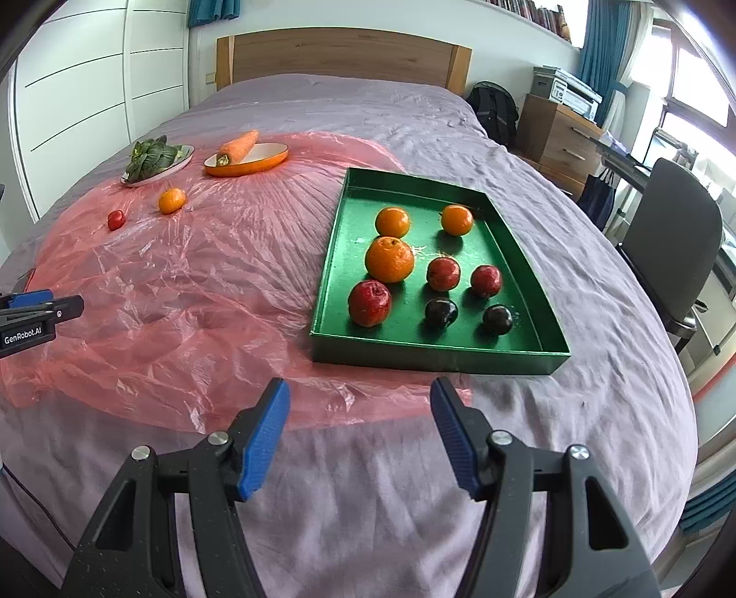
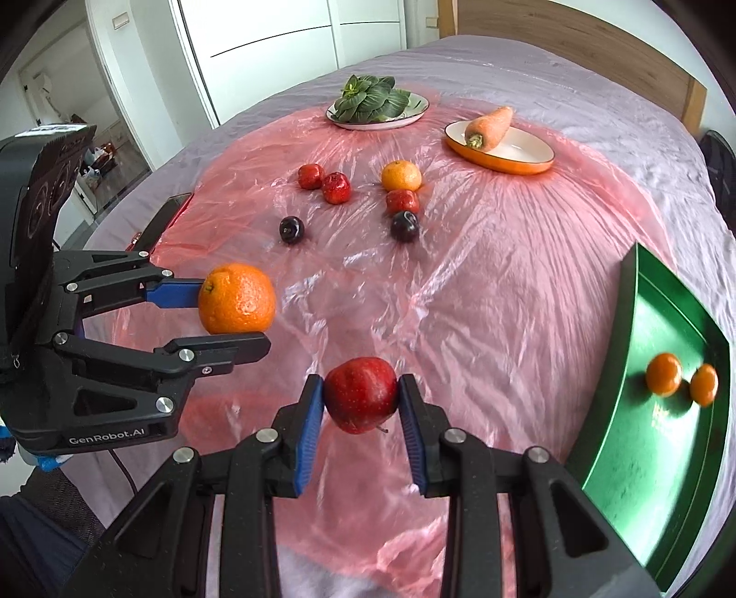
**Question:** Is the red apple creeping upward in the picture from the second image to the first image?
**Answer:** yes

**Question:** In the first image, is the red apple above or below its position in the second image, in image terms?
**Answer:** above

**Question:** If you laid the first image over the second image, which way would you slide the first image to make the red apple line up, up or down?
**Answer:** down

